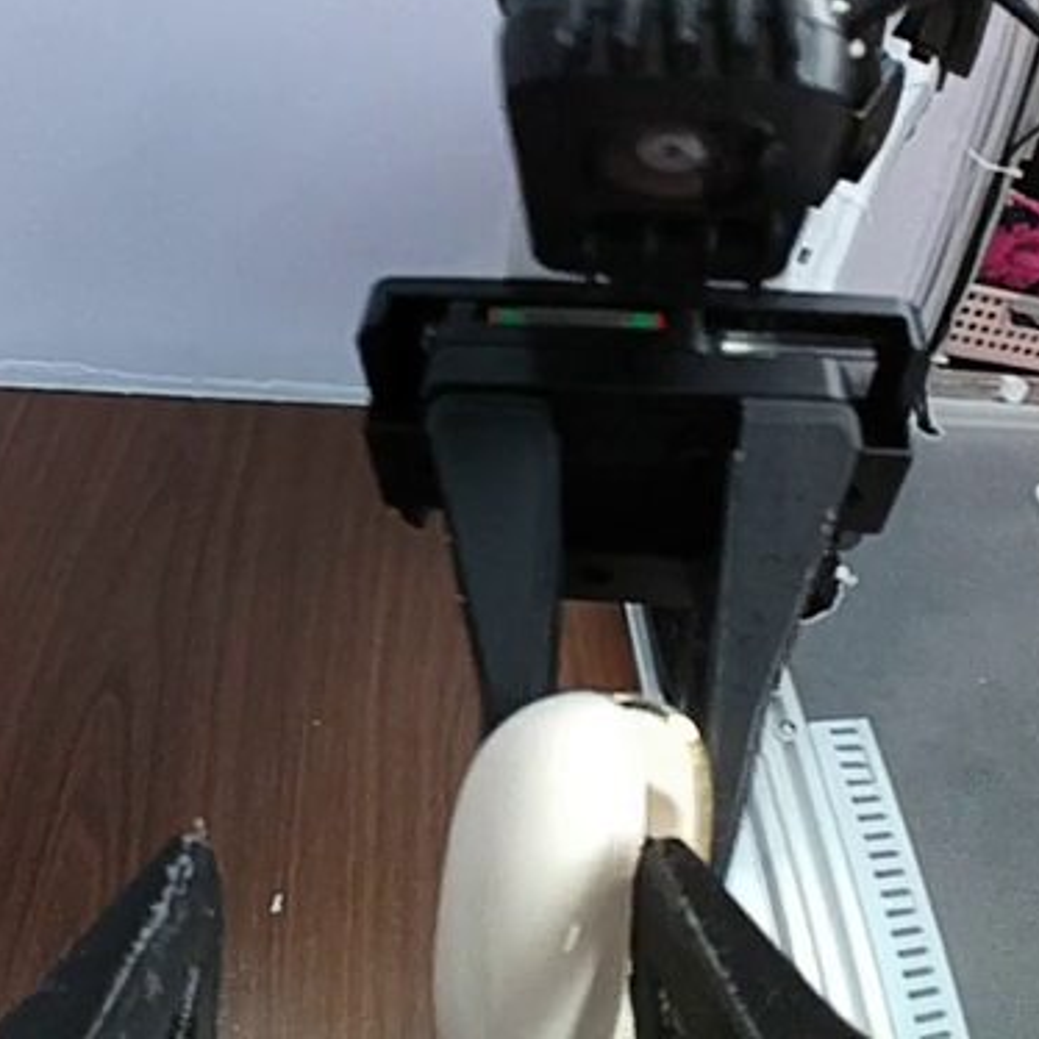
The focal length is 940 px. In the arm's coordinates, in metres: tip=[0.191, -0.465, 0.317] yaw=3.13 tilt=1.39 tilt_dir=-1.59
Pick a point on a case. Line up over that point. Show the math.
Case: pixel (557, 887)
Spot straight below the gripper: below the picture
Gap right in the picture ≈ 0.014 m
Gap up in the picture ≈ -0.002 m
Picture right, in the arm's axes = (cos(yaw), sin(yaw)) = (cos(3.13), sin(3.13)) = (-1.000, 0.012)
Picture up, in the arm's axes = (-sin(yaw), cos(yaw)) = (-0.012, -1.000)
Move = gap right · picture right + gap up · picture up = 0.014 · (-1.000, 0.012) + (-0.002) · (-0.012, -1.000) = (-0.014, 0.002) m
Goal = tip + move = (0.191, -0.465) + (-0.014, 0.002) = (0.177, -0.463) m
Length of the move = √((-0.014)² + 0.002²) = 0.014 m
Lined up to begin with (within 0.02 m)? 0.014 < 0.02, so yes
